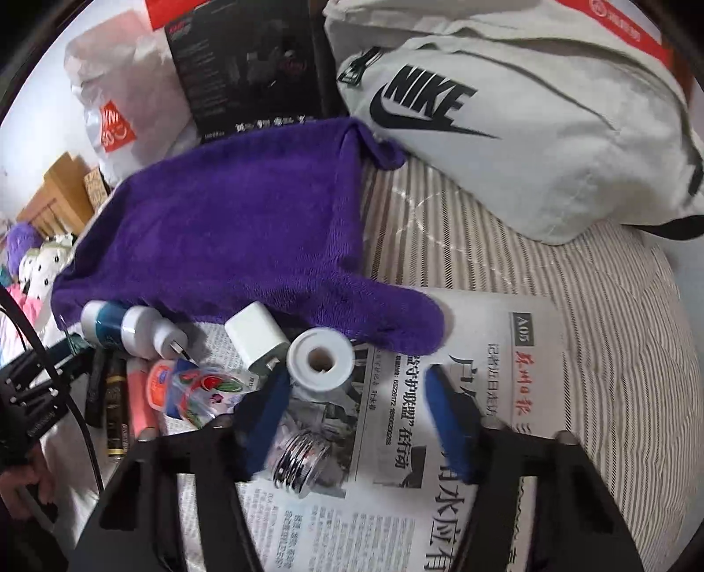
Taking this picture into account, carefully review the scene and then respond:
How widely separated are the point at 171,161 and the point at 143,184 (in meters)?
0.06

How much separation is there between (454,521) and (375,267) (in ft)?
0.52

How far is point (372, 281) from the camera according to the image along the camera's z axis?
0.12m

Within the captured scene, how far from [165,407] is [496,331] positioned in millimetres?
193

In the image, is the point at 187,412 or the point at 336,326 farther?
the point at 336,326

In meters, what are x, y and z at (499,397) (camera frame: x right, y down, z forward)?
(0.076, 0.057, 0.117)

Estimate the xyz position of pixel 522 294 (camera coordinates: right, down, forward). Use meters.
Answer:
(0.114, 0.005, 0.156)

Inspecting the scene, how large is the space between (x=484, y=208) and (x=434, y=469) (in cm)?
19.9

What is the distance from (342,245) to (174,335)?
4.63 inches

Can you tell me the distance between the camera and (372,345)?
0.475ft

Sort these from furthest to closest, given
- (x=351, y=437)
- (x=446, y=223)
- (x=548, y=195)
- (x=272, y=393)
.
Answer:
(x=446, y=223) > (x=548, y=195) > (x=351, y=437) > (x=272, y=393)

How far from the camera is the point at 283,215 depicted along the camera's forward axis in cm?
21.0

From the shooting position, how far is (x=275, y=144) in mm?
252

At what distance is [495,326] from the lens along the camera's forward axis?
0.447ft

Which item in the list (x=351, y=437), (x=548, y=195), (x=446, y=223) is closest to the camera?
(x=351, y=437)

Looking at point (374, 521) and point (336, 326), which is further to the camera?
point (336, 326)

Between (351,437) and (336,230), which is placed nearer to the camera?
(351,437)

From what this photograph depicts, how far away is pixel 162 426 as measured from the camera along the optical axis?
12.4cm

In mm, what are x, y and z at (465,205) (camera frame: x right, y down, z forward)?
(95, -69, 208)

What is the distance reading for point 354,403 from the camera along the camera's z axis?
0.13m

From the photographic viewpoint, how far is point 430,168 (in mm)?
241

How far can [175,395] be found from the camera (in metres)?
0.10

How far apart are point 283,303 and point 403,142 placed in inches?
7.67
